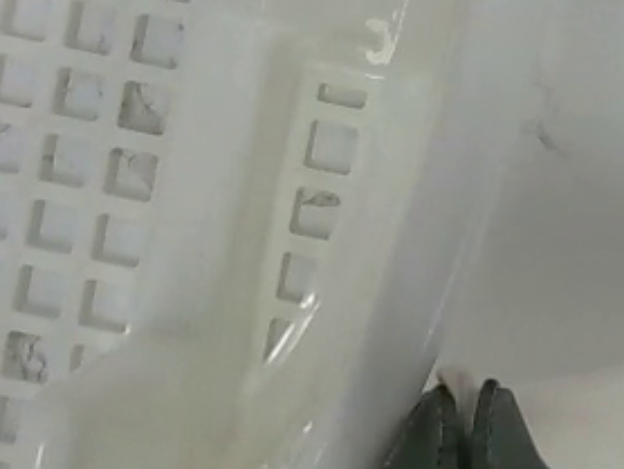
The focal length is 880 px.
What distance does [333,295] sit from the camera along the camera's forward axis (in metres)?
0.29

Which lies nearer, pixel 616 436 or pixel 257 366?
pixel 616 436

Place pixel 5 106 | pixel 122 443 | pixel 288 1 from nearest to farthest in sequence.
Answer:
pixel 122 443 < pixel 288 1 < pixel 5 106

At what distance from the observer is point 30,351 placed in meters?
0.31

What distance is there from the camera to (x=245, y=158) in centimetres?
29.6

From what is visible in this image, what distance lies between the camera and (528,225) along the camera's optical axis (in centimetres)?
28.4

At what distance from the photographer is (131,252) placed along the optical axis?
0.30 m

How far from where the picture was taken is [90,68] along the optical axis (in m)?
0.30

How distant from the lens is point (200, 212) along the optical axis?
0.30 meters

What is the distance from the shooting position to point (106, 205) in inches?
11.93

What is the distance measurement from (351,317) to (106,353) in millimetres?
78

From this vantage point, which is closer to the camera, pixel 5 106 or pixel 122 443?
pixel 122 443

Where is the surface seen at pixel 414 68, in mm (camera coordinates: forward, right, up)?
(282, 33, 52)

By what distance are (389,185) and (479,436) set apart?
0.580ft

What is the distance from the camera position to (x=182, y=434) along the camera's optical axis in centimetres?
28.0

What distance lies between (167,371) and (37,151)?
85 mm

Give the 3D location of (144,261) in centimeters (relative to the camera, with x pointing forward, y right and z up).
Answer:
(30.0, -5.3, -0.9)

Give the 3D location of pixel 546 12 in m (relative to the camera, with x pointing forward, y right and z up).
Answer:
(0.285, 0.077, 0.073)

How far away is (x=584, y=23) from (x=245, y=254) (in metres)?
0.13

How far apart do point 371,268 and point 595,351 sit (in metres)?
0.08

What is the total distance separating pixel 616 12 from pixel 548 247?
0.264 feet

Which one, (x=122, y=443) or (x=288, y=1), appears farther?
(x=288, y=1)

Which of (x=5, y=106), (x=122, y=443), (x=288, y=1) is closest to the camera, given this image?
(x=122, y=443)
